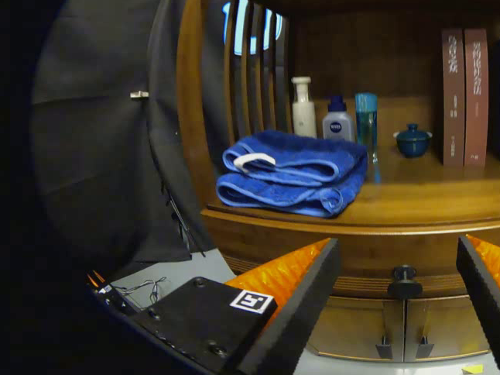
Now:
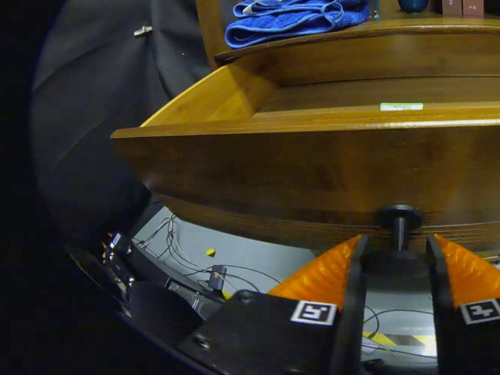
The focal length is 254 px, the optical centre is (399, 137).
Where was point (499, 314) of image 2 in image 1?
on the gripper
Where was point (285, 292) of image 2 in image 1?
on the gripper
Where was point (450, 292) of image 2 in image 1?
on the gripper
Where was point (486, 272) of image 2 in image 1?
on the gripper
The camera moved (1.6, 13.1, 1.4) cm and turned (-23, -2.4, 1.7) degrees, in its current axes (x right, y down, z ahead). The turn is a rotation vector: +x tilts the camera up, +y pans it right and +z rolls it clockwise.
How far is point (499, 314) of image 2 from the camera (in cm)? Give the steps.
In image 1: it moves with the camera, so can't triangulate
Estimated depth ~ 5.5 cm
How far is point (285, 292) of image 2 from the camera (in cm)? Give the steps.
In image 1: it moves with the camera, so can't triangulate
Estimated depth ~ 7.5 cm
